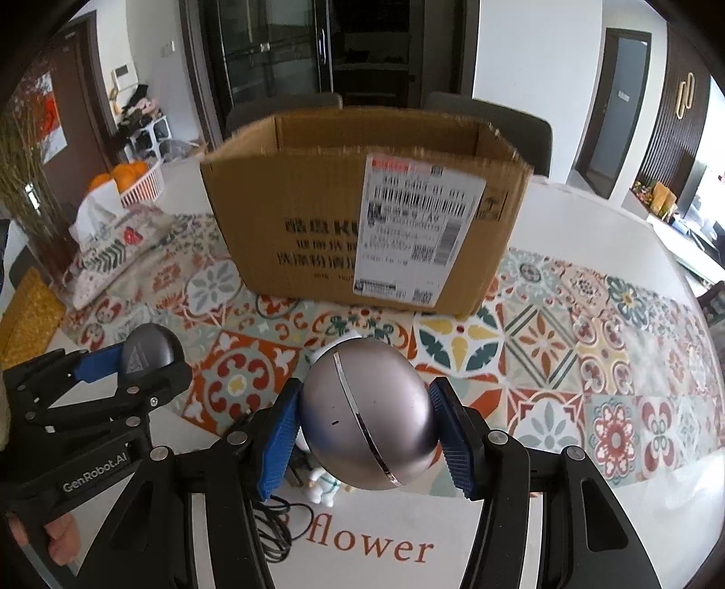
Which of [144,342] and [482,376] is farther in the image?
[482,376]

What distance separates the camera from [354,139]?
26.3cm

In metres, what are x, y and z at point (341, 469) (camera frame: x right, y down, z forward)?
(-0.009, 0.057, 0.090)

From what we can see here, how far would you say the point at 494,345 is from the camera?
242 millimetres

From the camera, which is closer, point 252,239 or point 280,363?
point 252,239

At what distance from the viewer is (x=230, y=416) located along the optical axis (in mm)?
206

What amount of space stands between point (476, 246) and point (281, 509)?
0.238 meters

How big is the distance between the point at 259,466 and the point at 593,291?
40.4 centimetres

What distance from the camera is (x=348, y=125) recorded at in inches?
9.92

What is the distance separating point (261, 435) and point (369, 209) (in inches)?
6.00

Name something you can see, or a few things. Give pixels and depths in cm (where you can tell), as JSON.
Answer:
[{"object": "silver egg-shaped case", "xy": [366, 411], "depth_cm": 9.2}, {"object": "yellow mat", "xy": [27, 312]}, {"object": "open cardboard box", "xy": [362, 226], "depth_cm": 19.1}, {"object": "patterned cloth", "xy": [567, 354], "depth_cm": 23.2}]

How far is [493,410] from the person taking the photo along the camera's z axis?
20.6cm

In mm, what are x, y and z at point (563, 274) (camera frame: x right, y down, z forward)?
(257, -49, 298)

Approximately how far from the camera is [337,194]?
17.2 cm

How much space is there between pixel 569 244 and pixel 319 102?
61.7cm

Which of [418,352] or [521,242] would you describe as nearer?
[418,352]

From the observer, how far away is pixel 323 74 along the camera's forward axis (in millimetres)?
1052

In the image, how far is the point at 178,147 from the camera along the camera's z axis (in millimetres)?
1258
